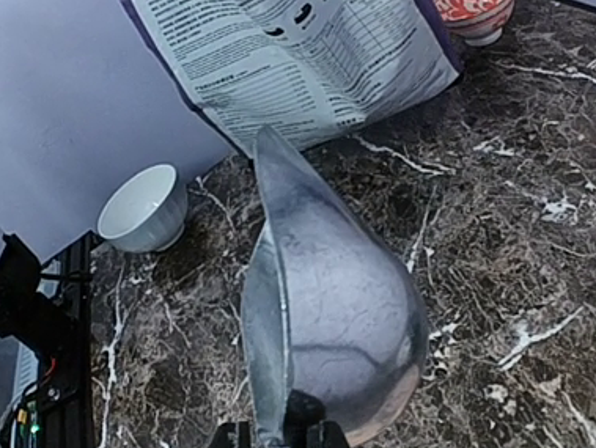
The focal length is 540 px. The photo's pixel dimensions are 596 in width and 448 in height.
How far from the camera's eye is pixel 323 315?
0.100 metres

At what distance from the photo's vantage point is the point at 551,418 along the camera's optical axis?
0.978 feet

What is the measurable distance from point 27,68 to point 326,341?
0.672 m

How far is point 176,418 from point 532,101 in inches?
17.71

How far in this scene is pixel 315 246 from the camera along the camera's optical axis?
0.353 feet

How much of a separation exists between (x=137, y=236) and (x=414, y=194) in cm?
30.6

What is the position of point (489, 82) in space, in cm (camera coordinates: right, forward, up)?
(21.2, 55.1, 15.1)

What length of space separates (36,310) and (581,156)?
574 millimetres

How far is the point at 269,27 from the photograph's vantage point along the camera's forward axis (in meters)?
0.365

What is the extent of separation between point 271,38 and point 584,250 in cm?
27.9

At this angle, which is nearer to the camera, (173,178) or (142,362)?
(142,362)

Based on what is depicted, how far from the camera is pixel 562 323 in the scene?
1.106 feet

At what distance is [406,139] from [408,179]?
67 millimetres

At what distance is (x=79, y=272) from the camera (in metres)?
0.698

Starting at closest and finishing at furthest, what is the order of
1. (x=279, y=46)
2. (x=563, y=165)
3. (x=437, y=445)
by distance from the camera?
(x=437, y=445)
(x=279, y=46)
(x=563, y=165)

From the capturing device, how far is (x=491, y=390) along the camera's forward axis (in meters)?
0.333

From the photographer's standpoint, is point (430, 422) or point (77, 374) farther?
point (77, 374)

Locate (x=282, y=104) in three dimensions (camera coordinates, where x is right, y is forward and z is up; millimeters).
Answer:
(-13, 427, 96)

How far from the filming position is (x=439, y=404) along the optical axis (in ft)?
1.132

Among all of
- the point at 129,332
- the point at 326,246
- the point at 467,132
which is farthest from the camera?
the point at 129,332

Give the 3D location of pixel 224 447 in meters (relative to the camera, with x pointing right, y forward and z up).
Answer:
(-0.012, 0.082, -0.036)

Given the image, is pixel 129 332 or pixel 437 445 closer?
pixel 437 445

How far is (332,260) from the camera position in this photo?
0.350ft
